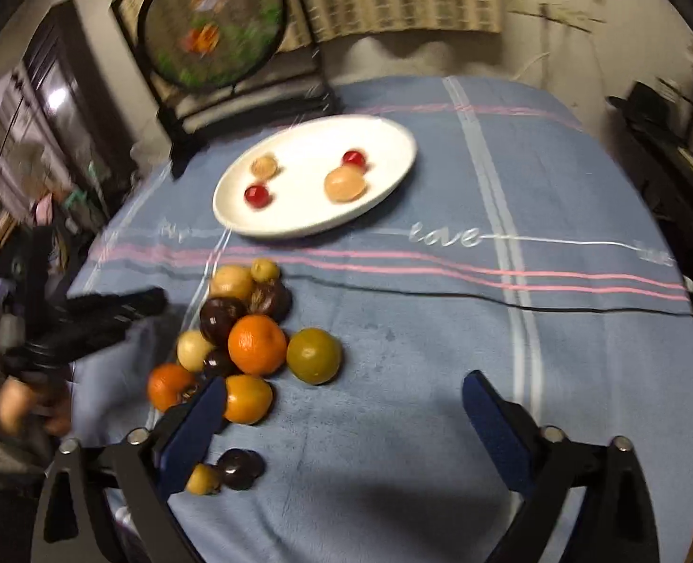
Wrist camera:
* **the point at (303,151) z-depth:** 40 cm.
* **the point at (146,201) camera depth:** 47 cm.
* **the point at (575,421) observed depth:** 13 cm.
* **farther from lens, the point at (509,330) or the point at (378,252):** The point at (378,252).
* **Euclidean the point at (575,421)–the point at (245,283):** 29 cm.
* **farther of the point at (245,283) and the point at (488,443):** The point at (245,283).
